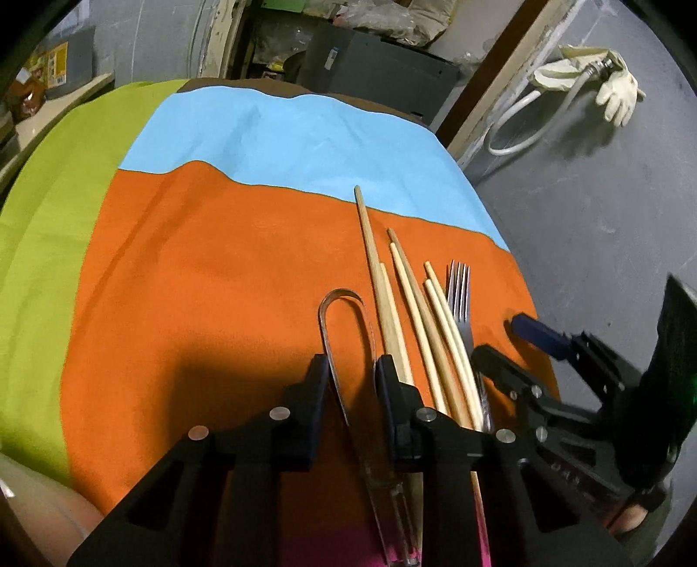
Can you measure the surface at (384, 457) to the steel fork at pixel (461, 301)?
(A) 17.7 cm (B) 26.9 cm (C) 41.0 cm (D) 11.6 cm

D

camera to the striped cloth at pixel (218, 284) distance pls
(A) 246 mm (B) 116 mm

B

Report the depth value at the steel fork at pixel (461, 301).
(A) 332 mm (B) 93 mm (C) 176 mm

C

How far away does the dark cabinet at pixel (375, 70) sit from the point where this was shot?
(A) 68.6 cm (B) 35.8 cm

A

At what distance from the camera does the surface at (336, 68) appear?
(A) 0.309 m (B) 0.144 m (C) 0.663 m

C

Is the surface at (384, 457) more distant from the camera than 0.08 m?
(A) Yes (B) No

A

